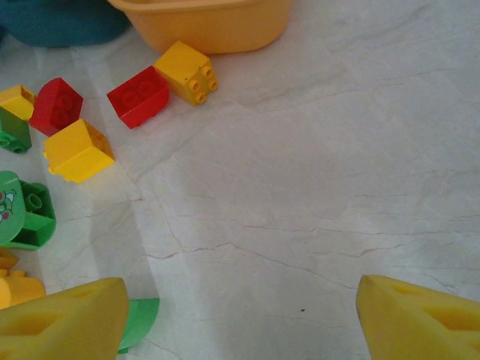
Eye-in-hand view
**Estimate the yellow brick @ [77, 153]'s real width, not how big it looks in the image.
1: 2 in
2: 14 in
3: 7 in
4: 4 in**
1

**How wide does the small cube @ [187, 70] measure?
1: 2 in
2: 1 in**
1

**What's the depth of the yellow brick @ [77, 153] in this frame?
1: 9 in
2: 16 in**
1

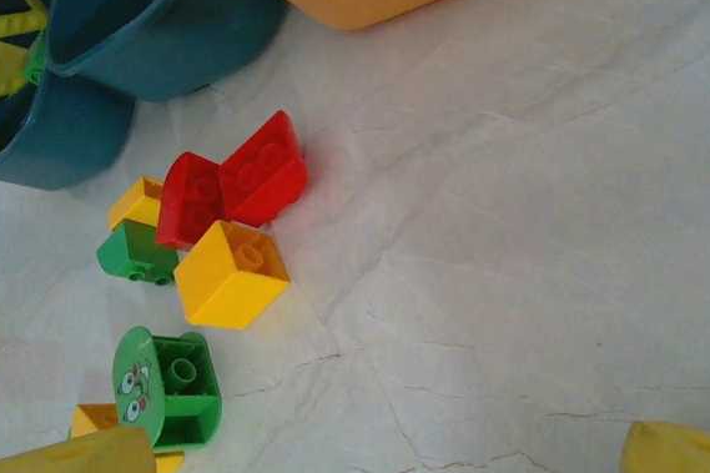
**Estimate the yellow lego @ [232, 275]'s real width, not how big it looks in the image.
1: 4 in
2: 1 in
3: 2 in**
3

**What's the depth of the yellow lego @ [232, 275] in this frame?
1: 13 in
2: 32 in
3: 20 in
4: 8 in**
4

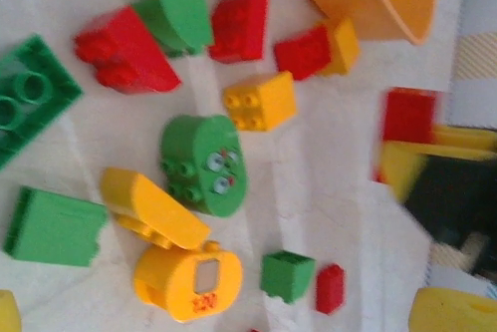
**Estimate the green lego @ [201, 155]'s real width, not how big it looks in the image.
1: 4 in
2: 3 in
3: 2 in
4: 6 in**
3

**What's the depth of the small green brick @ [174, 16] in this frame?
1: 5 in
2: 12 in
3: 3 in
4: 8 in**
4

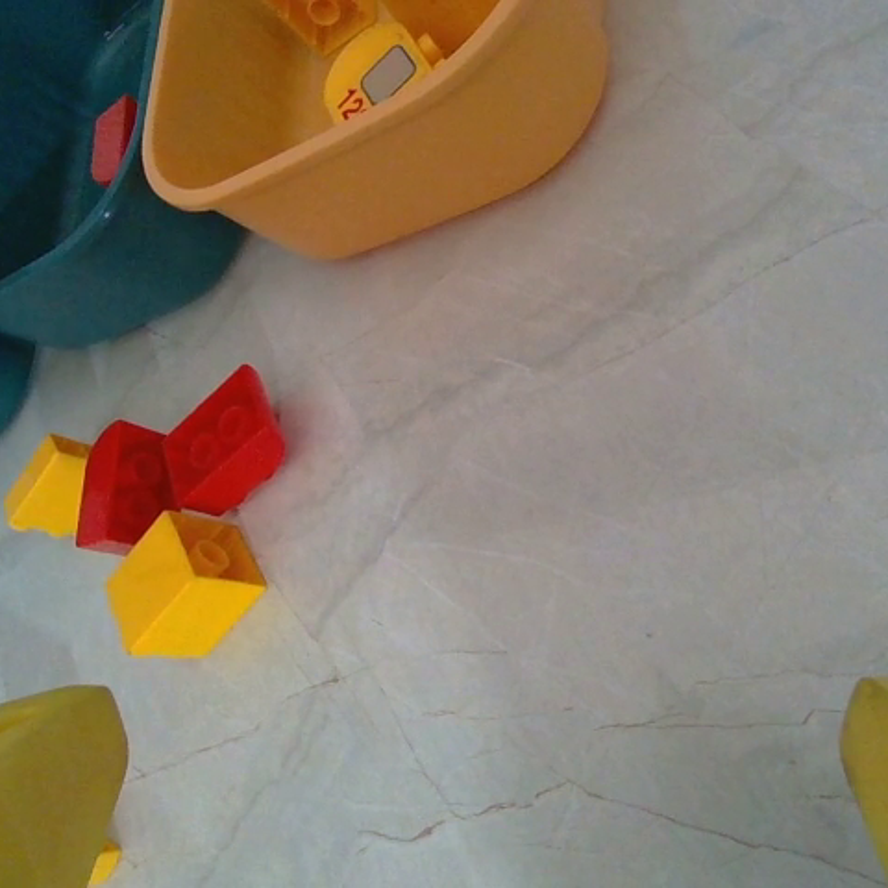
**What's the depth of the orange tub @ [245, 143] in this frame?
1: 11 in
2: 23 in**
1

